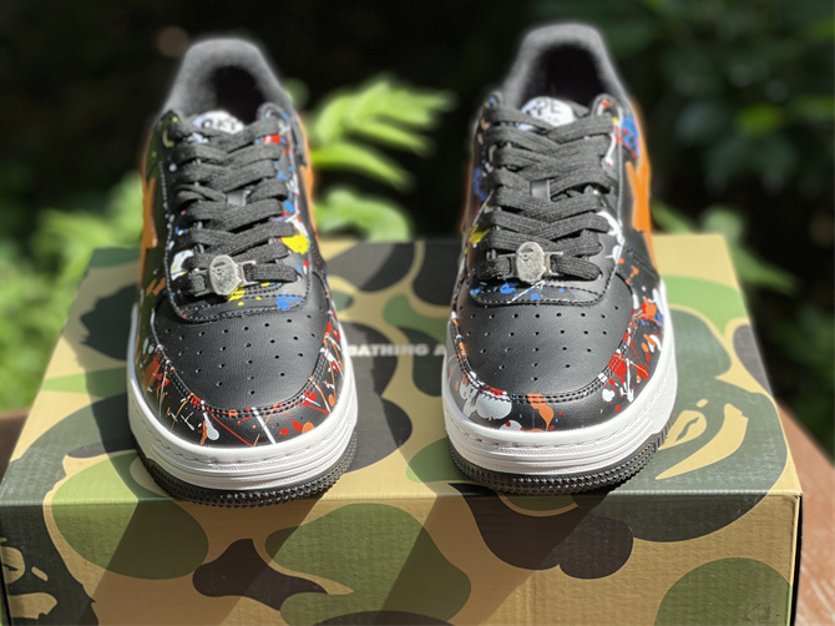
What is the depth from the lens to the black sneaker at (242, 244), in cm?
82.0
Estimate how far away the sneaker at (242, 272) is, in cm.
82.0
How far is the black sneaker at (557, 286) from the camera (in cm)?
81.7
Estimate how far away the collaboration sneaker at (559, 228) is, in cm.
81.7
